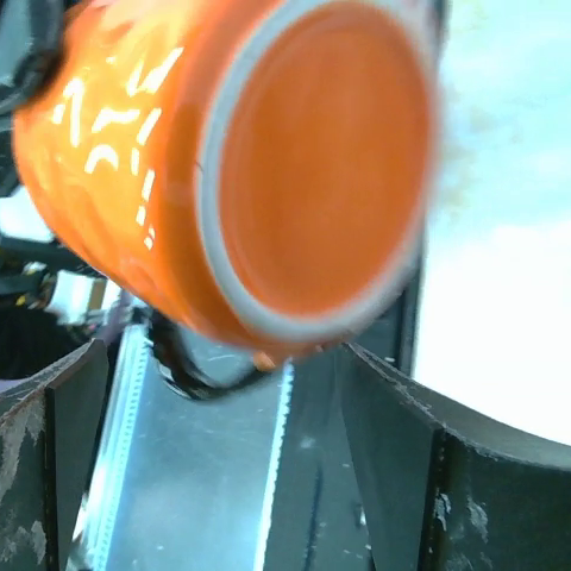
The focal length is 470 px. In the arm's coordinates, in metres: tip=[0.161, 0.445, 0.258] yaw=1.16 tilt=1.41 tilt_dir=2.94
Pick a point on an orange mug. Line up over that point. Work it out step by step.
Orange mug: pixel (230, 154)
Going straight down, the gripper lands at: (538, 425)
Gap right in the picture ≈ 0.067 m, after correcting for the viewing angle (in raw pixels, the point is left of the landing spot)
Gap up in the picture ≈ 0.009 m
Picture right, in the arm's axes = (cos(yaw), sin(yaw)) = (cos(1.16), sin(1.16)) = (0.399, 0.917)
Picture up, in the arm's axes = (-sin(yaw), cos(yaw)) = (-0.917, 0.399)
Move = gap right × picture right + gap up × picture up = 0.067 × (0.399, 0.917) + 0.009 × (-0.917, 0.399) = (0.018, 0.065) m
Target = tip + move = (0.161, 0.445) + (0.018, 0.065) = (0.179, 0.510) m
Distance to move = √(0.018² + 0.065²) = 0.067 m
Already lined up (within 0.02 m)? 0.067 ≥ 0.02, so no
